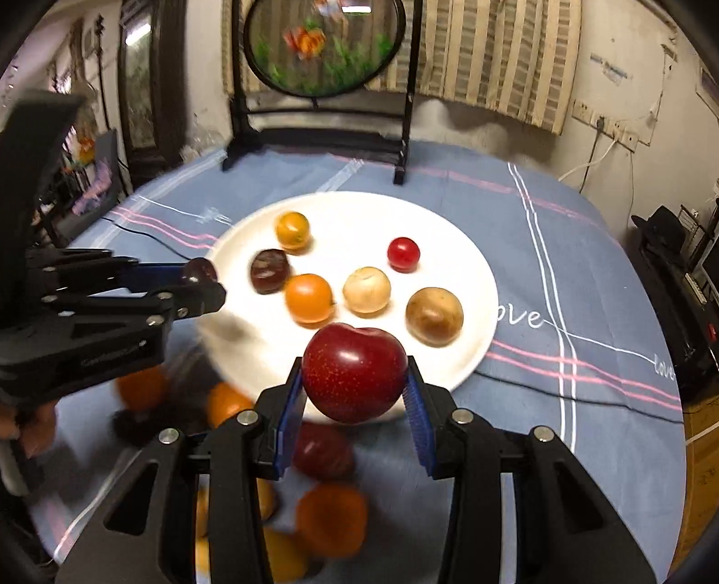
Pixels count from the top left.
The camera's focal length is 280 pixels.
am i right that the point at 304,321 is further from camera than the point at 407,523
Yes.
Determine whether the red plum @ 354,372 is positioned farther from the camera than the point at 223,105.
No.
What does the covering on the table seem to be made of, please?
Printed fabric
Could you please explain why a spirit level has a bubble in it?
The bubble rises to the highest point of the tube, so it sits in the middle when the surface is level.
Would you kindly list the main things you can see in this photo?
There are two black grippers, a white plate, assorted round fruits, a blue tablecloth, a round ornament on a black stand and a striped curtain.
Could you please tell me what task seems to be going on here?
Moving fruit with grippers
